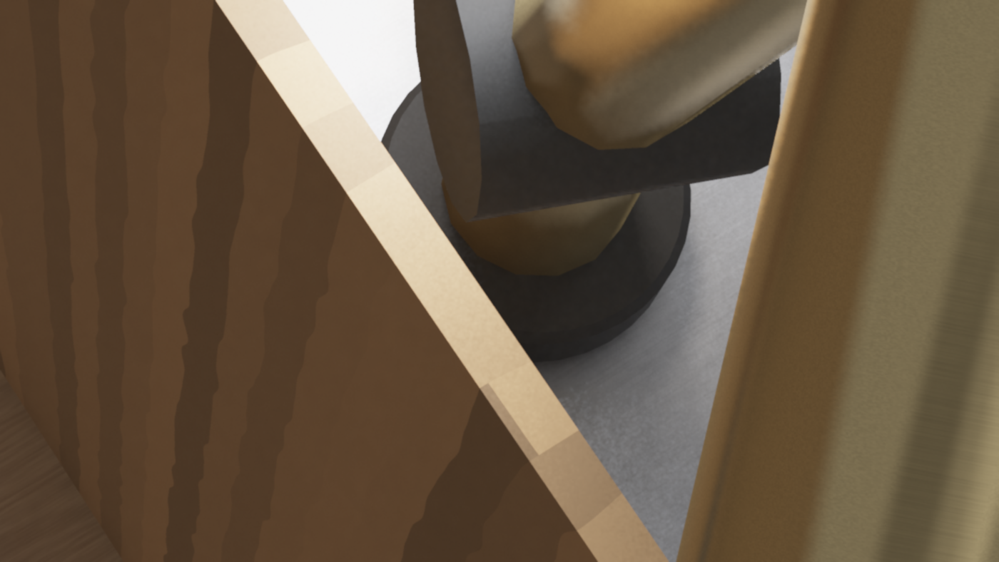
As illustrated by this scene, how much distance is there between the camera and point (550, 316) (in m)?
1.093

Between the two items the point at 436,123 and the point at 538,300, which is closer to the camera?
the point at 436,123

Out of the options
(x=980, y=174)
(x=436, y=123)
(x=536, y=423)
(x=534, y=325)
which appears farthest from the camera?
(x=534, y=325)

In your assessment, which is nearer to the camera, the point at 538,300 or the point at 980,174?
the point at 980,174

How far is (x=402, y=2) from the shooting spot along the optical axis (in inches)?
45.86

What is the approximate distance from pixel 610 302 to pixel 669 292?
0.166 feet

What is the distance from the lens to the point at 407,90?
45.37 inches

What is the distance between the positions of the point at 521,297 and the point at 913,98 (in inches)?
23.66

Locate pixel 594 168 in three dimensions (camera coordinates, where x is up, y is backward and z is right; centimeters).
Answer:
(4.0, -94.7, 3.4)

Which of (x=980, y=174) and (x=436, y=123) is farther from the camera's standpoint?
(x=436, y=123)

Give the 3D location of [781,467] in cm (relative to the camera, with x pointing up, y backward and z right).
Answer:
(-3.6, -51.7, 5.5)

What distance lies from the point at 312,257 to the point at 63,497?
1062 mm

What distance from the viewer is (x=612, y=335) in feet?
3.662

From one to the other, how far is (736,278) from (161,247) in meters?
0.271

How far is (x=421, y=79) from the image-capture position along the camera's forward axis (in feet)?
3.328

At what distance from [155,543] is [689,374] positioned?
0.737 meters

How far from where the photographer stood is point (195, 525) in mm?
1589

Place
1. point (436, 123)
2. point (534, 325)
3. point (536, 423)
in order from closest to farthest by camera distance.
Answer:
point (536, 423) → point (436, 123) → point (534, 325)

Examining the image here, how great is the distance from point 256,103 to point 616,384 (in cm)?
25.3

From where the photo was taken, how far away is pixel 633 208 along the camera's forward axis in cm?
111.2

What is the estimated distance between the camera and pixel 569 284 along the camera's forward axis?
1098 millimetres

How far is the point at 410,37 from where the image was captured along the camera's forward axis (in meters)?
1.160

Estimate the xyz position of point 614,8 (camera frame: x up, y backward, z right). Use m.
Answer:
(0.081, -0.794, 0.034)
